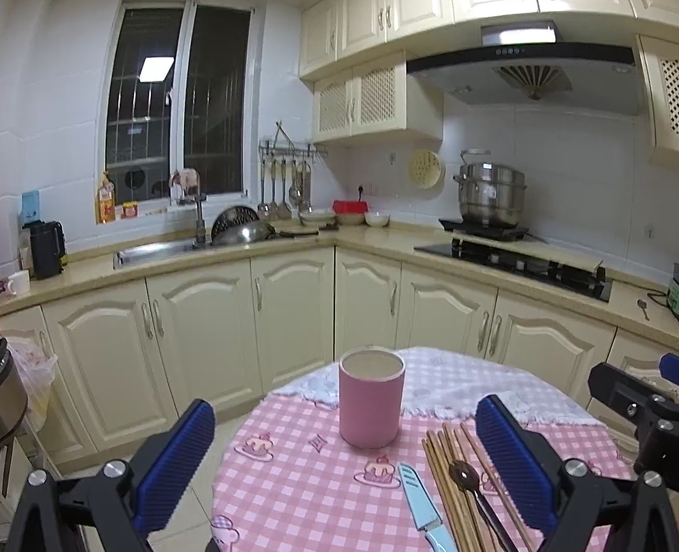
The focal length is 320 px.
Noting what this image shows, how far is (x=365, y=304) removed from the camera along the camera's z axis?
1412 millimetres

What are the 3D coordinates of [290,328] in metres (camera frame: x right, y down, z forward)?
(-0.228, 0.238, 1.447)

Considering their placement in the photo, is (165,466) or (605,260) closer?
(165,466)

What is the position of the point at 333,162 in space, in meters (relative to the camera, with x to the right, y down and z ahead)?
(-0.045, -0.772, 2.080)

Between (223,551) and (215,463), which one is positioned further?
(215,463)

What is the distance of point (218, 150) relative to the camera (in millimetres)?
1672

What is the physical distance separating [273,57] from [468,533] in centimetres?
221.2

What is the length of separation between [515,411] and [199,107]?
1950 millimetres

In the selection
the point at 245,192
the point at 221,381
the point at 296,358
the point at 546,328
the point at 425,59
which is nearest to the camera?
the point at 546,328

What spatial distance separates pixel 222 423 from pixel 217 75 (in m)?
1.898

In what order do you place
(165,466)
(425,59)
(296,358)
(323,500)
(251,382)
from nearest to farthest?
(165,466), (323,500), (425,59), (251,382), (296,358)

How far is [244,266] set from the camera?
1239mm

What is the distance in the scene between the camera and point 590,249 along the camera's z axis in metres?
1.071

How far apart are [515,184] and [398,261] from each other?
565mm

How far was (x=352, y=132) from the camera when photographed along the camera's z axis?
1.659 metres

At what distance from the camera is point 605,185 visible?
961mm

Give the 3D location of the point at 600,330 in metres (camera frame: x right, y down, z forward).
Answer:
(0.721, 0.126, 0.655)

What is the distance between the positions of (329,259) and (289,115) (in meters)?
1.008

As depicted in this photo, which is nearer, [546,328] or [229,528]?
[229,528]

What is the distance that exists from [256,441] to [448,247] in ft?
3.739

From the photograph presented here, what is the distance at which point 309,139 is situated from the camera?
1.929 meters

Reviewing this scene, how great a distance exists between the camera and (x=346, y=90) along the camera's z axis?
1.624 m

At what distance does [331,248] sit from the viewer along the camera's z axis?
150.2 cm
